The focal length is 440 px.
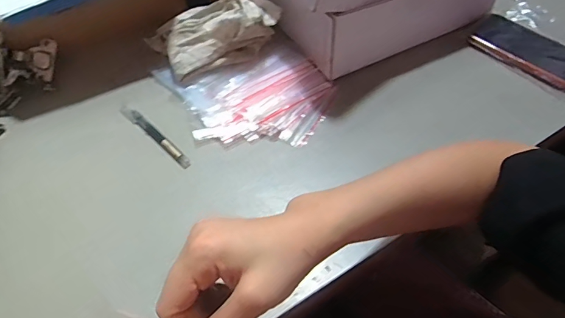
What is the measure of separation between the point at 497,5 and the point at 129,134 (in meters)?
0.574

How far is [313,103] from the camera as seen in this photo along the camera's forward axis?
22.51 inches

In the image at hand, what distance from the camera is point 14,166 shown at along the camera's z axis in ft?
1.743

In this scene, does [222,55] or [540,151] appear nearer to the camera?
[540,151]

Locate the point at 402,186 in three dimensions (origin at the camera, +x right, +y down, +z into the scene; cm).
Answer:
(9.7, 2.2, 35.1)

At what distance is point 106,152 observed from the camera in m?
0.545

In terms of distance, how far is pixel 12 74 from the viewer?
57.3 cm

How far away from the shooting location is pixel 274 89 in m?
0.568

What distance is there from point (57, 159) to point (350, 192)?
38.2cm

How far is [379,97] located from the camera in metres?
0.633

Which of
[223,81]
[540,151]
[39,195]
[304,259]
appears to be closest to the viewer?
[304,259]

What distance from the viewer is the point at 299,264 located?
0.295 meters

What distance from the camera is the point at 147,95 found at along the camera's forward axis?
1.938 feet

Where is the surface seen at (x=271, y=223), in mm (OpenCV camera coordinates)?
(-7, 46, 309)

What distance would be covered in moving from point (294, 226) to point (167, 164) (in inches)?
10.38

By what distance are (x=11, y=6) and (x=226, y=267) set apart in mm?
431

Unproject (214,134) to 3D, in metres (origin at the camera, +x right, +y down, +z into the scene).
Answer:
(-0.084, -0.029, 0.539)

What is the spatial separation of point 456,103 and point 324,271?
35.7cm

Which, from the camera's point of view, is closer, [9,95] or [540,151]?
[540,151]

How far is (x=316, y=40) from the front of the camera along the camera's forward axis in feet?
1.845

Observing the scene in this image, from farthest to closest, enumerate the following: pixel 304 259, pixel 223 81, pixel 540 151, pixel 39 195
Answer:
pixel 223 81, pixel 39 195, pixel 540 151, pixel 304 259

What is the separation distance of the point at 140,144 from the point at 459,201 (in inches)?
14.73

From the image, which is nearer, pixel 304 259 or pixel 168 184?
pixel 304 259
